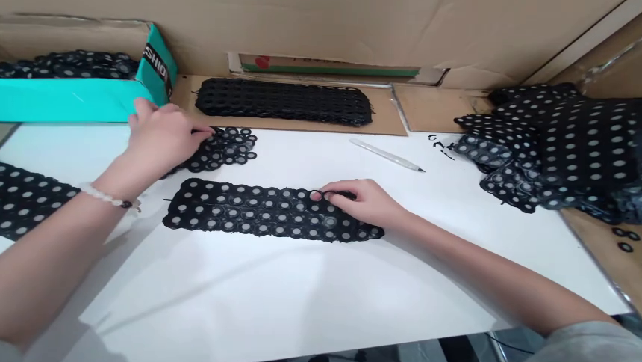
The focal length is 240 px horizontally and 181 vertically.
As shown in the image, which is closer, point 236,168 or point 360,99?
point 236,168

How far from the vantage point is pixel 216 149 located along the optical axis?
36.8 centimetres

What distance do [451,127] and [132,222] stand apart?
59.6cm

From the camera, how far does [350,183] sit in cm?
32.3

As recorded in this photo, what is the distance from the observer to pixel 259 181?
36.0cm

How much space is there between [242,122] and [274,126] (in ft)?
0.184

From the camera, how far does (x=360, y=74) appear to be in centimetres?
55.2

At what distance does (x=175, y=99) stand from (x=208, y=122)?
95 millimetres

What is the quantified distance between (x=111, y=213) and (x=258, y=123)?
0.283 meters

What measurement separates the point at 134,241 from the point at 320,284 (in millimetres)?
238

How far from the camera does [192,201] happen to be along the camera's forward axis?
32.3 cm

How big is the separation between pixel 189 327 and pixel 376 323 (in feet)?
0.660

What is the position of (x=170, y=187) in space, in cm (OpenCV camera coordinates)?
(-21.5, 1.3, 33.2)

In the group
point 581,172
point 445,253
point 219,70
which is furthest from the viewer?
point 219,70

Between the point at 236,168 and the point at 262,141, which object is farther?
the point at 262,141

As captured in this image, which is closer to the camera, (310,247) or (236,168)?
(310,247)

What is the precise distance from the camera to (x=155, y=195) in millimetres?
321

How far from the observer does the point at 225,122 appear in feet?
1.352

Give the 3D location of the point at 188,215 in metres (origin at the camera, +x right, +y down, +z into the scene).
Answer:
(-0.178, 0.061, 0.314)

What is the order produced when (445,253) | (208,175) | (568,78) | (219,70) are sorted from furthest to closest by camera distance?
(568,78)
(219,70)
(208,175)
(445,253)

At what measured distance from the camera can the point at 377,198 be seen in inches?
12.00

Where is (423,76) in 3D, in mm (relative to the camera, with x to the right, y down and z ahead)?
(242, -329, 588)

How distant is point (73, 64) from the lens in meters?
0.351
